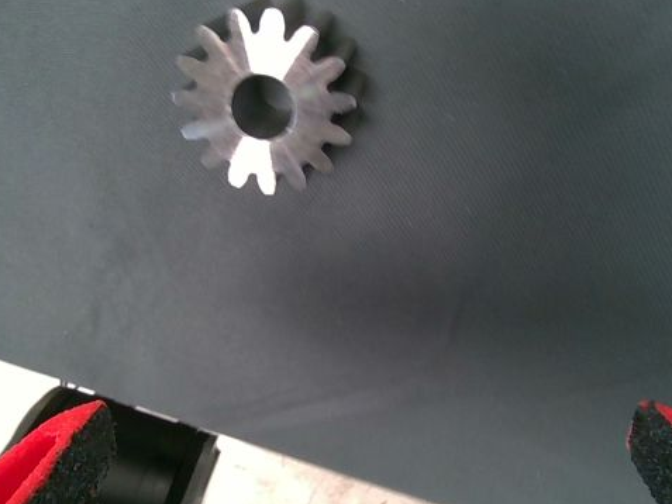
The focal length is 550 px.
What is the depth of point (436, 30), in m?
0.13
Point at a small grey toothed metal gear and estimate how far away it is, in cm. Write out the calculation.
Position in the image: (262, 52)
Edge pixels: (218, 165), (313, 28)
Span in pixels = √((313 - 218)² + (165 - 28)²) = 167 px
True span ≈ 3.8 cm
Distance from the camera = focal length × true span / span in pixels = 550 × 3.8 / 167 = 12.5 cm
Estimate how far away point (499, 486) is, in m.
0.22
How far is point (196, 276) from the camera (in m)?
0.18
